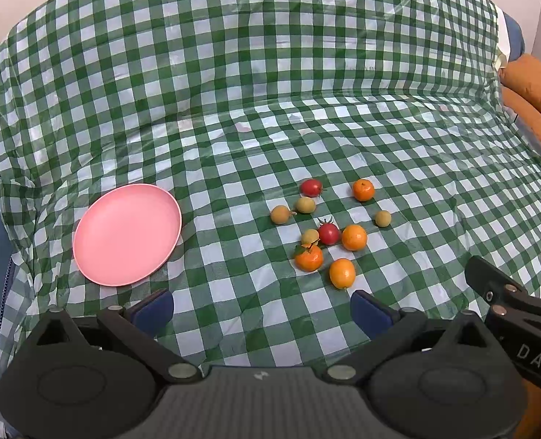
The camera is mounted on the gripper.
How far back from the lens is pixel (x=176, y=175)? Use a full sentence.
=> The distance between the camera and pixel (x=176, y=175) comes out to 19.1 inches.
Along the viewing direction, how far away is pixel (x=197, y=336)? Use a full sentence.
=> The image puts pixel (x=197, y=336) at a depth of 12.3 inches.
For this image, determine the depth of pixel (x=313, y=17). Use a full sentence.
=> In camera coordinates, pixel (x=313, y=17) has a depth of 19.7 inches.
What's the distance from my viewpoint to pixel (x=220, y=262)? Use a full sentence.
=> The distance between the camera and pixel (x=220, y=262) comes out to 14.9 inches.
